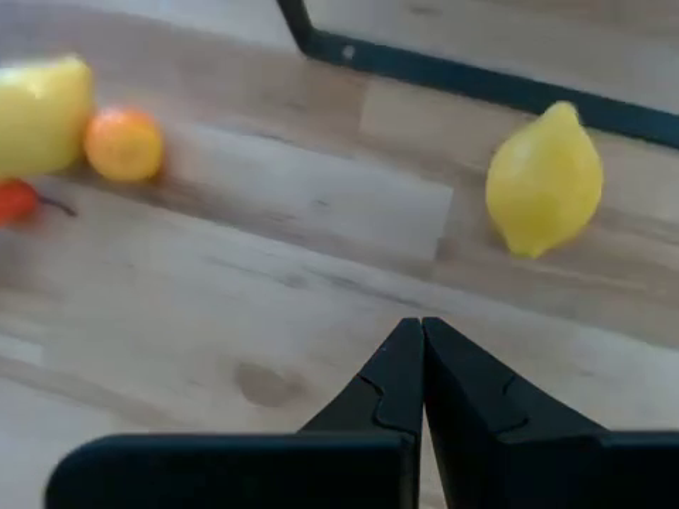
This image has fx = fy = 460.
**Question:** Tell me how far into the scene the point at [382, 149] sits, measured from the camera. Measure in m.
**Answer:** It's roughly 0.209 m from the lens.

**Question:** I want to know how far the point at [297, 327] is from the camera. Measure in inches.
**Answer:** I'd estimate 8.3 in.

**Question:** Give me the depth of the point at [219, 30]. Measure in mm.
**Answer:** Around 226 mm.

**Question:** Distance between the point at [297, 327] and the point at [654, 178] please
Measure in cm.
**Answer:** My estimate is 17.1 cm.

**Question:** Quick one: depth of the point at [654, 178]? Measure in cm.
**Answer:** The camera is 18.6 cm from the point at [654, 178].

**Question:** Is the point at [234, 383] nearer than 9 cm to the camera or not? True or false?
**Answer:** false

